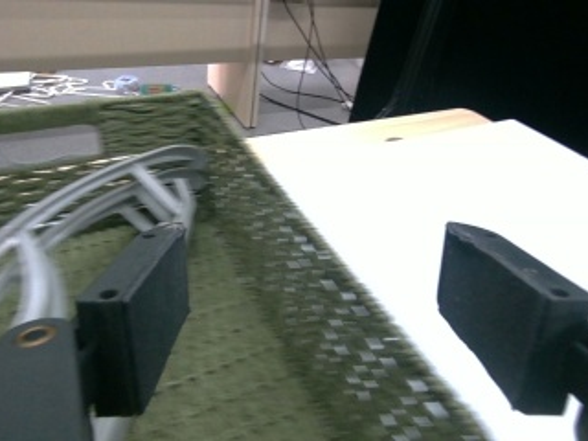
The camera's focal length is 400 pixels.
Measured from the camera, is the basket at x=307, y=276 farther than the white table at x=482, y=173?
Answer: nope
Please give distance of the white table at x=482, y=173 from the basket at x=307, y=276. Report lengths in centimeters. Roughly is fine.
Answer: 41 centimeters
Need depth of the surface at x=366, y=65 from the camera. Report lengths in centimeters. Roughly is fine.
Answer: 155 centimeters
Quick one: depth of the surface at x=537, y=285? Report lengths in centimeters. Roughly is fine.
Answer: 7 centimeters
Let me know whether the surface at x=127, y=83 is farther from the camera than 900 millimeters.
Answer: yep
